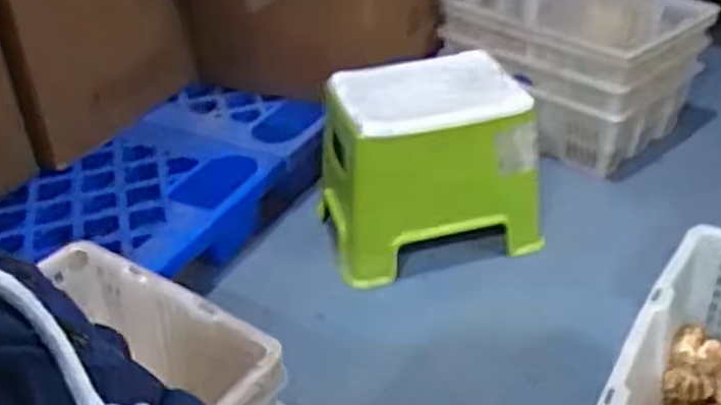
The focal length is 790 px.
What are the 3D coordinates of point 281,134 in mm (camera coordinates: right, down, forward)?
(-147, -126, 1472)

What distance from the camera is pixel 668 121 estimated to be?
1545mm

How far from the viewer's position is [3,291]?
0.21m

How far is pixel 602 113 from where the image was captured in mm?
1389

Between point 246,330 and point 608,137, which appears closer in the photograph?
point 246,330

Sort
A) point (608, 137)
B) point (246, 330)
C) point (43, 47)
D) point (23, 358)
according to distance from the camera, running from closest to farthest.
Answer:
point (23, 358) → point (246, 330) → point (43, 47) → point (608, 137)

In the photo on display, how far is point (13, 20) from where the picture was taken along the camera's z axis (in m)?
1.26

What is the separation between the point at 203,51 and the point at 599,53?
2.501 feet

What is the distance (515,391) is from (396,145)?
1.308ft

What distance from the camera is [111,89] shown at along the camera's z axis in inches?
50.68

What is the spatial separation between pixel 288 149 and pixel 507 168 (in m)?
0.42

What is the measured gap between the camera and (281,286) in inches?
52.37

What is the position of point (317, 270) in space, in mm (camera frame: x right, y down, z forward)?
(-74, 116, 1353)

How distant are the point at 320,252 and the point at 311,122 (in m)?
0.25

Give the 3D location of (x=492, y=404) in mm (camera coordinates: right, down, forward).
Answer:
(187, 286, 1119)

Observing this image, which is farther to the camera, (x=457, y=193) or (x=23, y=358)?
(x=457, y=193)

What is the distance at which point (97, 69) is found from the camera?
1278 mm

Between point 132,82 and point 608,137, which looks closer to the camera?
point 132,82

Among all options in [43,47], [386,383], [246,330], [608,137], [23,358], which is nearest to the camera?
[23,358]

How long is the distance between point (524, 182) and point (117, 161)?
722 mm

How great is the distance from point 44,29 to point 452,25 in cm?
70.8

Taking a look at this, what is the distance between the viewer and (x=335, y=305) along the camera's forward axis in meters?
1.28

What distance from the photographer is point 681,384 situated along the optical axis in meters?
0.83
